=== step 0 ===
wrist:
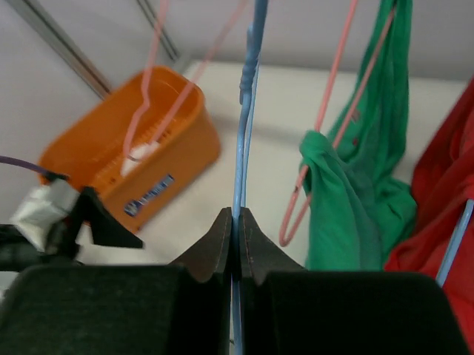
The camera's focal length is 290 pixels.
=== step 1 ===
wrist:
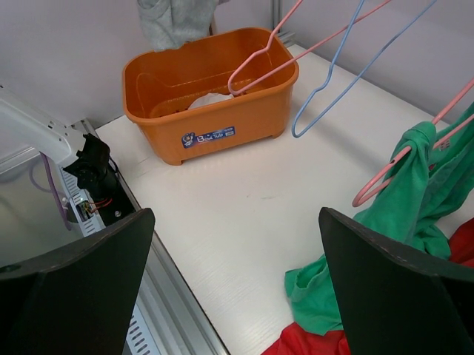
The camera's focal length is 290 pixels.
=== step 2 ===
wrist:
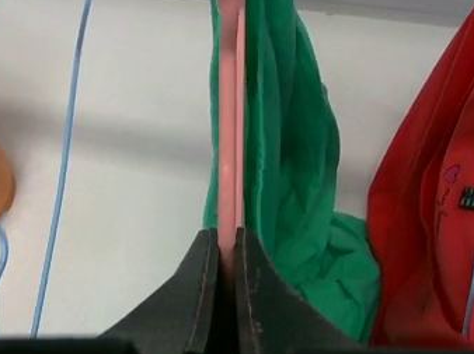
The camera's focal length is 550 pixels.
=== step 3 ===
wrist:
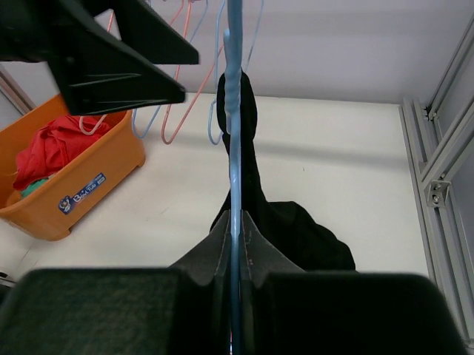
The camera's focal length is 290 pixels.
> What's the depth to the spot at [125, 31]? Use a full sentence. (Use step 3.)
Relative to the camera, the spot at [125, 31] sits at a depth of 0.277 metres.
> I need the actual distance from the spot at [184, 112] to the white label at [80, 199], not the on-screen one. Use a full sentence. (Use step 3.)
In the real scene, the spot at [184, 112] and the white label at [80, 199] are separated by 0.426 metres, point to point.
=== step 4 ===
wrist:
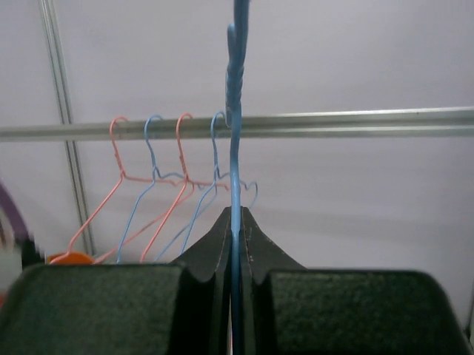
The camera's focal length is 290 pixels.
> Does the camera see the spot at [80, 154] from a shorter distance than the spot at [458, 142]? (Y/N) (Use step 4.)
N.
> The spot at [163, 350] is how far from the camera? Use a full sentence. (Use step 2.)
From the look of it, the spot at [163, 350] is 0.072 metres from the camera.
